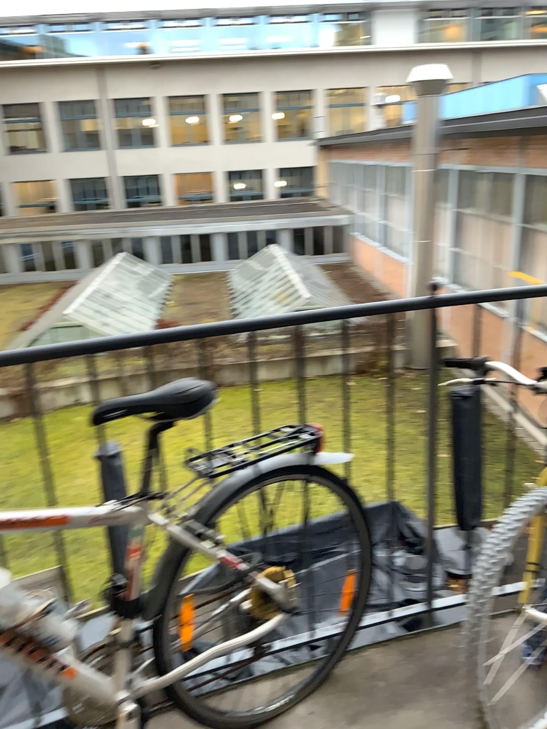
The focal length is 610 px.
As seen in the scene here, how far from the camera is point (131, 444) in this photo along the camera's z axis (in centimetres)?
130

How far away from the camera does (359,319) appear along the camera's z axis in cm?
157

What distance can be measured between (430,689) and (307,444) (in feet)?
2.45

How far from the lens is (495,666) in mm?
1579

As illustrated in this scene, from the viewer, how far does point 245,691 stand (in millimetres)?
1655

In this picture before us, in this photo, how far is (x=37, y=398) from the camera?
132cm

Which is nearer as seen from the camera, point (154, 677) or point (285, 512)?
point (154, 677)

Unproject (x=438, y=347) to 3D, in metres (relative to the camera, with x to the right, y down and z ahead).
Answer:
(0.45, -0.02, 1.65)

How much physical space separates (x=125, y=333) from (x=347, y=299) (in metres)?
0.64

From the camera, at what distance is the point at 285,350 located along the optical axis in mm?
1538

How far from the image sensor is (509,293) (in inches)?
63.7

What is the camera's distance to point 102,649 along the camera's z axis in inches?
53.2

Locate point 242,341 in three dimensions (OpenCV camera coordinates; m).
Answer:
(-0.07, -0.04, 1.49)

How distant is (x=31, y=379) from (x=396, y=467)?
99cm

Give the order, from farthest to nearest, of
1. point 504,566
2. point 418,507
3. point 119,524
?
1. point 504,566
2. point 418,507
3. point 119,524

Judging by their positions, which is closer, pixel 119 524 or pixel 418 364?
pixel 119 524

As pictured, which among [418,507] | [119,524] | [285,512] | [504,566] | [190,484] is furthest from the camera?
[504,566]

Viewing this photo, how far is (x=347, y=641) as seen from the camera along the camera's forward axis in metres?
1.75

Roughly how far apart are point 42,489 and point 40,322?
0.40 m

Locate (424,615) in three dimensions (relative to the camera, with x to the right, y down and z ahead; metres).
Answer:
(0.46, 0.79, 1.85)

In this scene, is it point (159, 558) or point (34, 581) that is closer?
point (159, 558)

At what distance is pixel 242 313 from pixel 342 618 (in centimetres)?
98

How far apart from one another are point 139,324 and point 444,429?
89 centimetres
